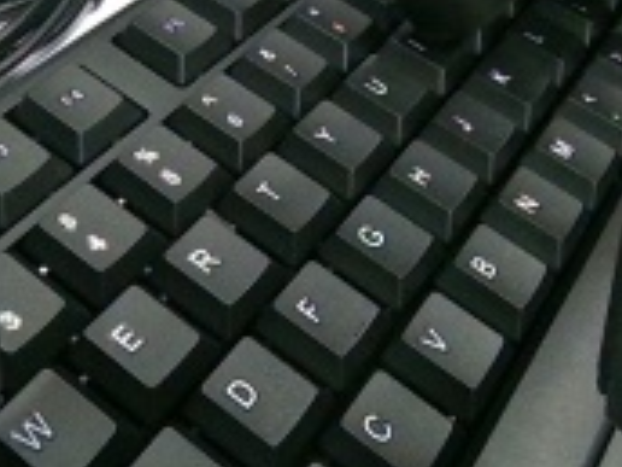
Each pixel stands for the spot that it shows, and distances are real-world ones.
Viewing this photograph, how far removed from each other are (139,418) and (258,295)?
0.03 metres

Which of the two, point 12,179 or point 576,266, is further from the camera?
point 576,266

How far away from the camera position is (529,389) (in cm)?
13.2

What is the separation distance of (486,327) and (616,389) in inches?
1.75

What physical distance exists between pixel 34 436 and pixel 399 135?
0.09 metres

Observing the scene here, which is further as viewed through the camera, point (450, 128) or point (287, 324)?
point (450, 128)

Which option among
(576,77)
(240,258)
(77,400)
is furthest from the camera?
(576,77)

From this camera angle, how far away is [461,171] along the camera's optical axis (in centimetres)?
15.5

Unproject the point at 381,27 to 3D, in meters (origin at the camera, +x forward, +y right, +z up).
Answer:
(0.177, 0.016, 0.046)

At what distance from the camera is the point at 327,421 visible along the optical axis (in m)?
0.12

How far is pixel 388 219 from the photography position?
0.471 ft

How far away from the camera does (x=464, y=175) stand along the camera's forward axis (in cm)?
15.4

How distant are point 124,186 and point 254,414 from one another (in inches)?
1.86

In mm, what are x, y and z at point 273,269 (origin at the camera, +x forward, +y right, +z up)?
(133, -7, -6)

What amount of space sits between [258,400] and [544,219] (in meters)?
0.07

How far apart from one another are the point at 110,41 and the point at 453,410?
0.319ft

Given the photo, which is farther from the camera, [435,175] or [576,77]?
[576,77]

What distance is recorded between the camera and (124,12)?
0.16 meters

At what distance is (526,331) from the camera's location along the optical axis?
0.14 m

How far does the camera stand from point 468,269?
0.14 m

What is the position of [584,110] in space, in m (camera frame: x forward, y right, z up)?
(0.174, 0.058, 0.027)

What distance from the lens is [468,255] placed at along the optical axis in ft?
0.47

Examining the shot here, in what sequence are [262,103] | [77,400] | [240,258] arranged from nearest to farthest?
1. [77,400]
2. [240,258]
3. [262,103]
